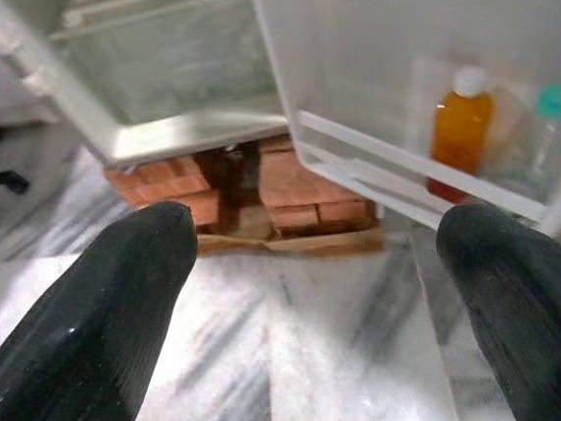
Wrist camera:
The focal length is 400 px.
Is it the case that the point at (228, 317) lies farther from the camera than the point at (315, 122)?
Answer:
yes
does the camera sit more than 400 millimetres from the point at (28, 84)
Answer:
yes
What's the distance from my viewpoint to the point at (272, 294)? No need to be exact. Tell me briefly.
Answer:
Its depth is about 856 millimetres.
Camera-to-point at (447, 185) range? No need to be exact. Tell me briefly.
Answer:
Roughly 482 millimetres.
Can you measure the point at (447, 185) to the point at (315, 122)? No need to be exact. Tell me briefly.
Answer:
Roughly 188 millimetres in a straight line.
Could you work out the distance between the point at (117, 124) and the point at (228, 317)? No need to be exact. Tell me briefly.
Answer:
463 millimetres or so.
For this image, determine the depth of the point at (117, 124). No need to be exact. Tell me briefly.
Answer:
About 831 millimetres.
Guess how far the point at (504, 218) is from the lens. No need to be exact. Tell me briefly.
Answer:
Estimated at 79 millimetres.
